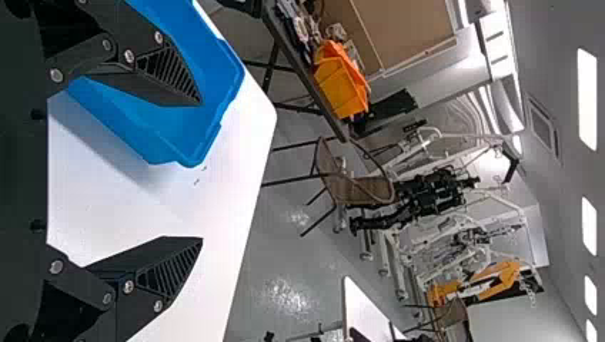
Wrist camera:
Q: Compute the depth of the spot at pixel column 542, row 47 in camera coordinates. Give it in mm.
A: around 3668 mm
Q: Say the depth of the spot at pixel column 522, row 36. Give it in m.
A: around 3.952 m
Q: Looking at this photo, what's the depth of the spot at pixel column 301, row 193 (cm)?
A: around 271.2 cm
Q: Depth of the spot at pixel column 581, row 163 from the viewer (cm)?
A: around 388.5 cm
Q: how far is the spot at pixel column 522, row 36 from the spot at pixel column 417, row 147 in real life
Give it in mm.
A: around 2070 mm
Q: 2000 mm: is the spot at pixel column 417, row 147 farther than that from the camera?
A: yes
